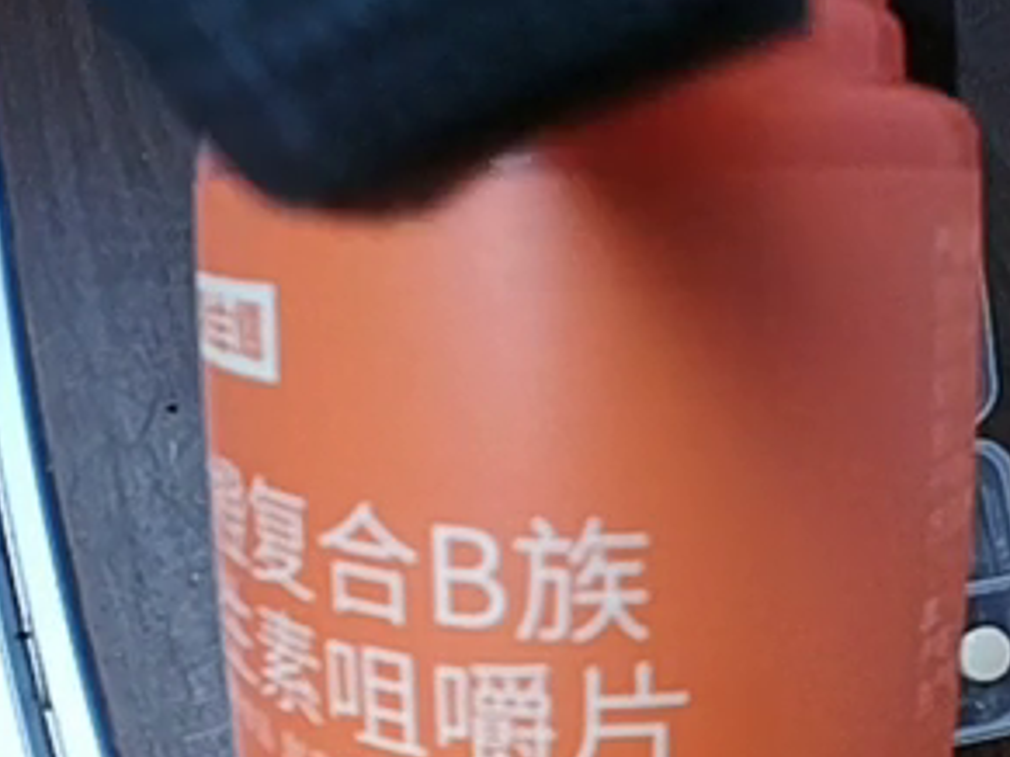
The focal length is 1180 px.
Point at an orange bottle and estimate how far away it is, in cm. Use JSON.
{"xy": [595, 446], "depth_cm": 5.6}
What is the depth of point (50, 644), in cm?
24.6
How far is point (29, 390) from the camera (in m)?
0.27
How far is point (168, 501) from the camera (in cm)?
26.1
